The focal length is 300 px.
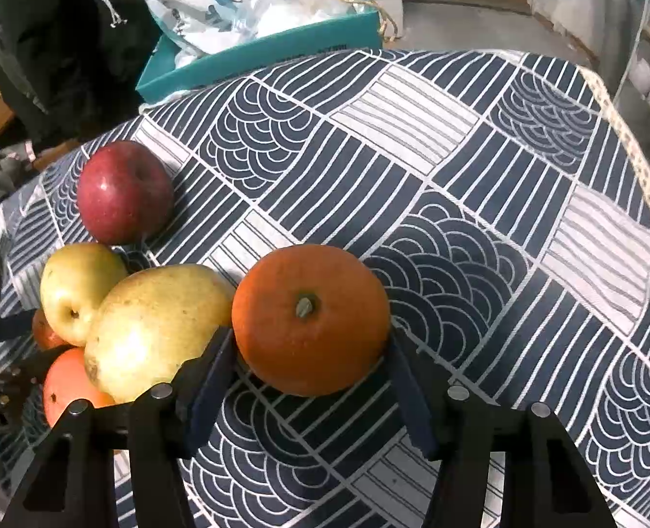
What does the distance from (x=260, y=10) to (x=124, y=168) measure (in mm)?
343

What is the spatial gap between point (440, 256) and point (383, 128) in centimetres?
8.4

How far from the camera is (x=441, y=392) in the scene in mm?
76

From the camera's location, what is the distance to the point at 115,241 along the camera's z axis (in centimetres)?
15.2

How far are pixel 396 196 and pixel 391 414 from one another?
0.364 feet

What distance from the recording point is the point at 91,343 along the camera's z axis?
0.097 meters

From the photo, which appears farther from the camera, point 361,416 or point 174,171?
point 174,171

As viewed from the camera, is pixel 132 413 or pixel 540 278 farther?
pixel 540 278

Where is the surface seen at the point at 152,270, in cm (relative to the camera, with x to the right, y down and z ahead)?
(-8.1, 0.3, 12.5)

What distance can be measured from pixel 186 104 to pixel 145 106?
25.1 centimetres

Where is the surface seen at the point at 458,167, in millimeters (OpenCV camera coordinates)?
(77, -54, 154)

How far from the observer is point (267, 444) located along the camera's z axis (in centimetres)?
12.6

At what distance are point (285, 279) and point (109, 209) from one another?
11.7 centimetres

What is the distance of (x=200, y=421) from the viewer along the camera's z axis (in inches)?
2.81

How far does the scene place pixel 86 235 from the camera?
200mm

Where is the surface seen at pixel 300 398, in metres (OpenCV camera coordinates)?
(-0.011, 0.065, 0.134)

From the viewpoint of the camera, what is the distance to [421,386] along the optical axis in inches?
3.15

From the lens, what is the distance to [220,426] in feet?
0.441

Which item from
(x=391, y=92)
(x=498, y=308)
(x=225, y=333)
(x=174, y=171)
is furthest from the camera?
(x=174, y=171)

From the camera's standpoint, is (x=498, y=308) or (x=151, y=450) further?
(x=498, y=308)

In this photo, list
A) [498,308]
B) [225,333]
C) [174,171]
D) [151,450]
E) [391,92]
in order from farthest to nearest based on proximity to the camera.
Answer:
[174,171] → [391,92] → [498,308] → [225,333] → [151,450]

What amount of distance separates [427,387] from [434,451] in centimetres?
2.1

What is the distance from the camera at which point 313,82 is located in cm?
18.0
